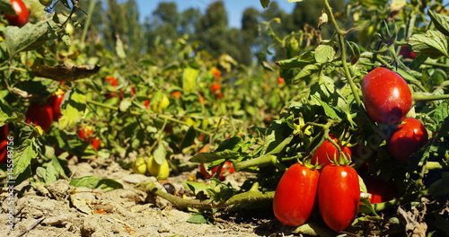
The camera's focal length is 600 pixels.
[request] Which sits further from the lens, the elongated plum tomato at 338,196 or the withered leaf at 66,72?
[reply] Comparing the withered leaf at 66,72 with the elongated plum tomato at 338,196, the object at greater depth is the withered leaf.
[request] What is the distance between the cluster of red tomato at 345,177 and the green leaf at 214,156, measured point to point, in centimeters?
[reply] As the crow flies, the cluster of red tomato at 345,177 to the green leaf at 214,156 is 16.8 cm.
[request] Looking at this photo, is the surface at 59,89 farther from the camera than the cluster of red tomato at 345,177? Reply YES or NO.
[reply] YES
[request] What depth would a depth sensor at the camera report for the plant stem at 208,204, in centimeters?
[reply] The distance from the camera to the plant stem at 208,204 comes out to 76.3 cm.
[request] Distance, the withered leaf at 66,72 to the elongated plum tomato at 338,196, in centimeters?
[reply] Straight-line distance, the withered leaf at 66,72 to the elongated plum tomato at 338,196: 41.1 cm.
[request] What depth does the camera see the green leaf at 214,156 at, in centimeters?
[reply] The camera is separated from the green leaf at 214,156 by 72.6 cm.
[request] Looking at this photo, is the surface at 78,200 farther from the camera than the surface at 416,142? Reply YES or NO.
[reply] YES
